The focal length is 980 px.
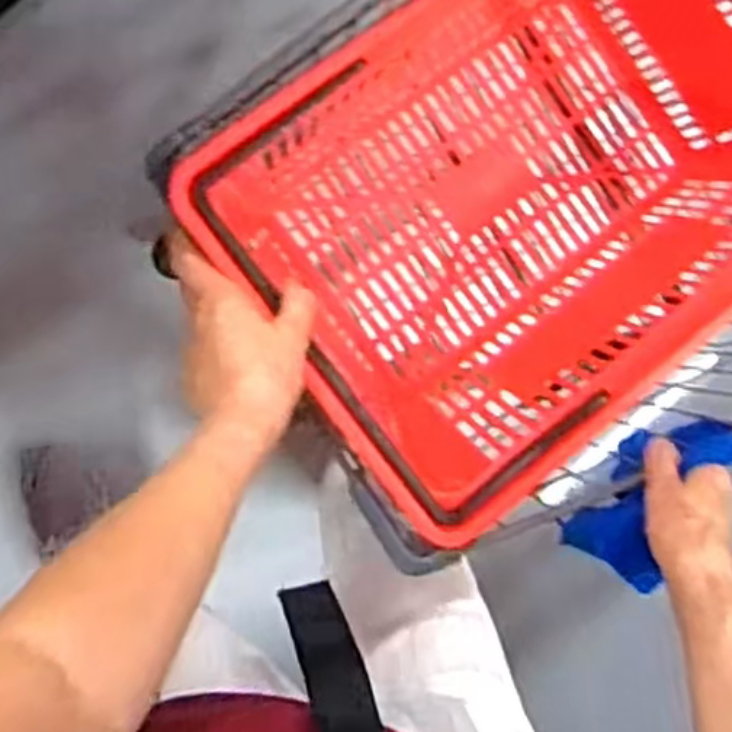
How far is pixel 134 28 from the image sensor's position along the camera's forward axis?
1330mm

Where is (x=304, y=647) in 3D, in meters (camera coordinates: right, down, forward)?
(-0.030, 0.145, 0.557)

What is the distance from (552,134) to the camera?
0.940 meters

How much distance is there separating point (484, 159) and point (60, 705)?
0.664m

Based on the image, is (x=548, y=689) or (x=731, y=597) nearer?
(x=731, y=597)

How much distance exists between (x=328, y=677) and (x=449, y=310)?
1.560 feet

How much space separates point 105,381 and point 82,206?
0.858 ft

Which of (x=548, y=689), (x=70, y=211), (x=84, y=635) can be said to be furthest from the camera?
(x=548, y=689)

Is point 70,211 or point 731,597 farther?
point 70,211

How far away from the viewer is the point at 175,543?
19.92 inches

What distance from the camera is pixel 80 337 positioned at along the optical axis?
1490mm

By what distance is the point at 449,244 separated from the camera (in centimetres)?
93.8

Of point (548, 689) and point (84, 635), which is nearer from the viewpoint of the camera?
point (84, 635)

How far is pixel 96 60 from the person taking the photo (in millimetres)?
1339

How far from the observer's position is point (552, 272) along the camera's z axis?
0.951 m

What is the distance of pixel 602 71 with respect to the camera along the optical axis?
36.81 inches

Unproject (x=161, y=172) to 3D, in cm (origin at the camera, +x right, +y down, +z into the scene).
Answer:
(-14.1, -13.7, 68.4)

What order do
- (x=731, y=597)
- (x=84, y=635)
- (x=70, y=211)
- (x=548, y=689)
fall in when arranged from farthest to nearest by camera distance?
(x=548, y=689)
(x=70, y=211)
(x=731, y=597)
(x=84, y=635)

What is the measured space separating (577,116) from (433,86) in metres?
0.150

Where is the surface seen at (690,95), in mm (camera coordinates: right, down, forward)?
(305, -253, 868)

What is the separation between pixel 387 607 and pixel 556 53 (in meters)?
0.535

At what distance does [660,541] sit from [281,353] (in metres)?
0.267

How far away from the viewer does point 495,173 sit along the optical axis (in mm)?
937
